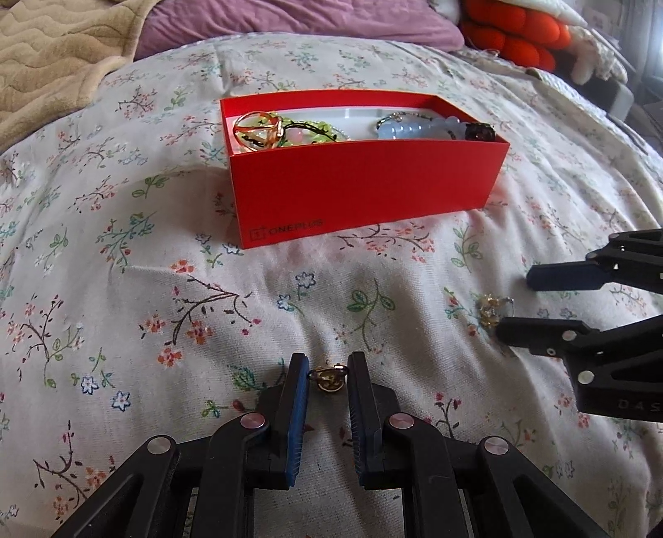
- camera-to-point x=534, y=462 distance: 91 millimeters
- camera-to-point x=440, y=325 distance: 140 millimeters
- camera-to-point x=262, y=441 distance: 72 millimeters
- camera-to-point x=400, y=186 distance: 166 millimeters
- camera-to-point x=541, y=464 distance: 90 millimeters
- camera-to-point x=157, y=87 distance: 284 millimeters
